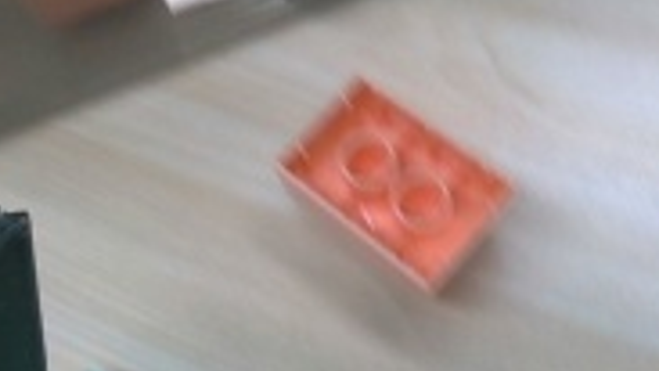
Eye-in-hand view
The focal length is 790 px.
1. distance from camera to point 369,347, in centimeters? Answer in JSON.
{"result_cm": 18.9}
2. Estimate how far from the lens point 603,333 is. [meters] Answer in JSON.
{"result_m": 0.183}
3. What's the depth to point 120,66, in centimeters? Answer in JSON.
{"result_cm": 21.5}
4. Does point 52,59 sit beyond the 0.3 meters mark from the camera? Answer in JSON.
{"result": false}
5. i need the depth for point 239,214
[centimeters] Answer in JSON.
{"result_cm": 20.8}
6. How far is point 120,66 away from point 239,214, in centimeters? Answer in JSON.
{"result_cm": 5.3}
